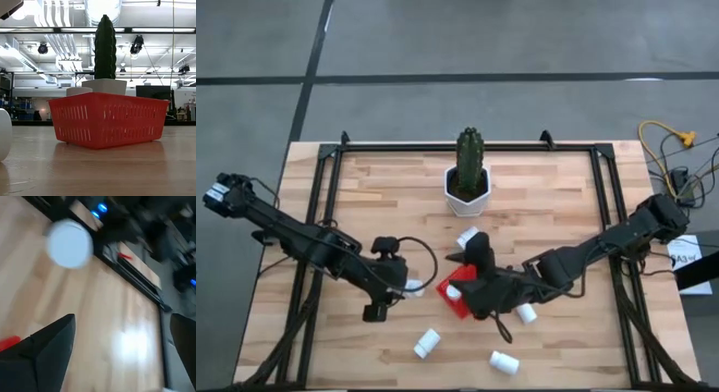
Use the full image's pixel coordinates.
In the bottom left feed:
**Question:** Between point <156, 302> and the white cap at <69, 244>, what's the distance?
[a] 24.2in [b] 44.5in [c] 13.1in
**Answer:** [a] 24.2in

**Question:** Is the white cap at <69, 244> more remote from the camera than point <25, 231>?
[a] Yes [b] No
**Answer:** [b] No

**Question:** Estimate depth: point <92, 362>.
[a] 32.0in [b] 138.5in [c] 66.6in [d] 15.4in
**Answer:** [d] 15.4in

**Question:** Point <61, 205>: less than 40in from camera?
[a] No [b] Yes
**Answer:** [b] Yes

**Question:** Would you say point <156, 302> or point <24, 285> is farther from the camera?
[a] point <24, 285> [b] point <156, 302>
**Answer:** [b] point <156, 302>

**Question:** Which object, point <96, 310> or point <93, 382>, has more distance to the camera?
[a] point <96, 310> [b] point <93, 382>
**Answer:** [a] point <96, 310>

**Question:** How far is point <61, 205> to point <96, 310>?
[a] 7.5in [b] 11.4in [c] 17.5in [d] 26.8in
**Answer:** [b] 11.4in

